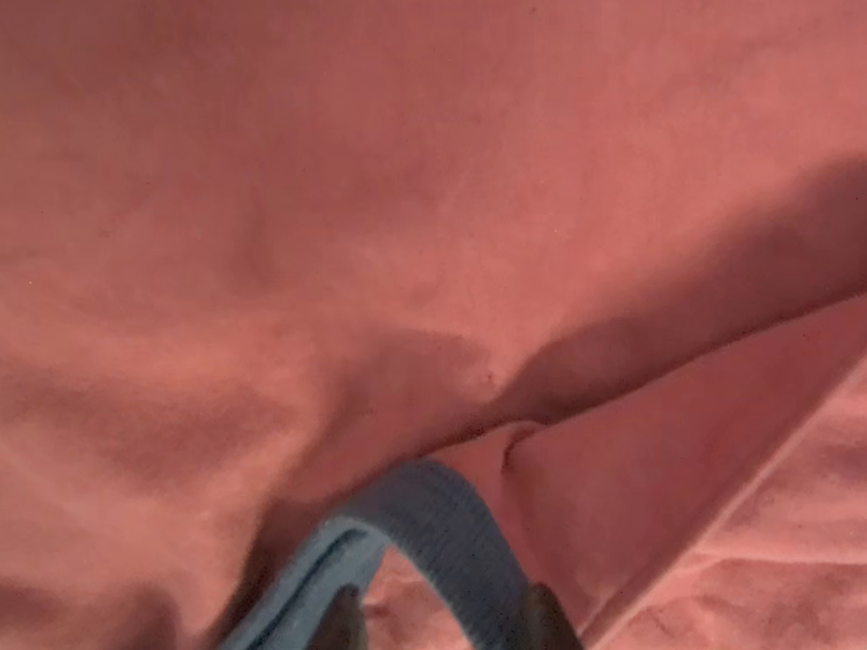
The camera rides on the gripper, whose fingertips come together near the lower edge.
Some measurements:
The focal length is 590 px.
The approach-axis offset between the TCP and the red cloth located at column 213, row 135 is 4.0 centimetres.
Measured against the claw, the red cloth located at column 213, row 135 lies left.
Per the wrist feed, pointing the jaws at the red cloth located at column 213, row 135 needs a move up.
